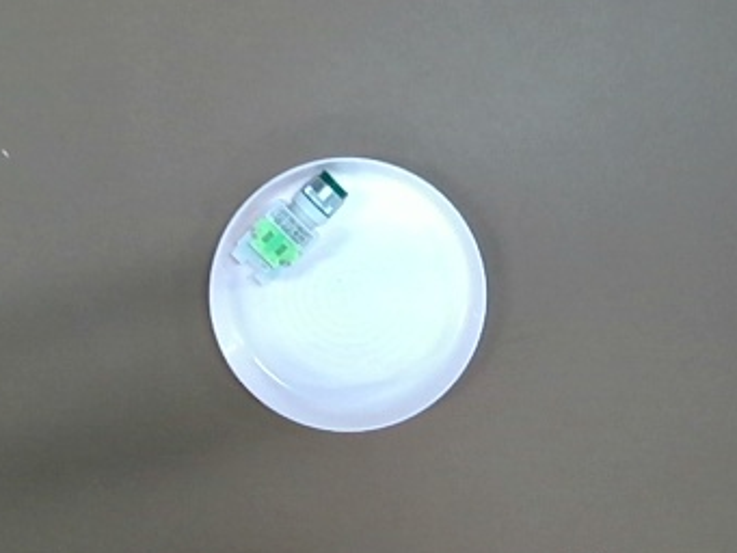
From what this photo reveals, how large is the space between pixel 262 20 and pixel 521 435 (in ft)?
1.096

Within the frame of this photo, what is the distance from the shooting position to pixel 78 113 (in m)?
0.558

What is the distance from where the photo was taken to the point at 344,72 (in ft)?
1.823

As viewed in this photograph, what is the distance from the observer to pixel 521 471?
59.0cm

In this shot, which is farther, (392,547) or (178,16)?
(392,547)

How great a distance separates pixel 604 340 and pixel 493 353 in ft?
0.252

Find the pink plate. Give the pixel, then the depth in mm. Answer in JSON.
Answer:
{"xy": [385, 344], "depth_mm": 575}

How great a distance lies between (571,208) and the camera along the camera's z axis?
56.8 cm

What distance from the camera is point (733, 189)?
0.566 meters

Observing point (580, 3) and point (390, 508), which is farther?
point (390, 508)

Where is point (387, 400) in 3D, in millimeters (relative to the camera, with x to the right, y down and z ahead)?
(13, 85, 573)

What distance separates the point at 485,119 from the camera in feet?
1.838

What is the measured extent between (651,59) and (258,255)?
0.959 feet

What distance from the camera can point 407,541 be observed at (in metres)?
0.596

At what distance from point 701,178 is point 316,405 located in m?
0.304

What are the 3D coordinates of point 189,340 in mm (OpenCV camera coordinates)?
(-124, 44, 578)

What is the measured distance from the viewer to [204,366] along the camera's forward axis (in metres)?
0.580
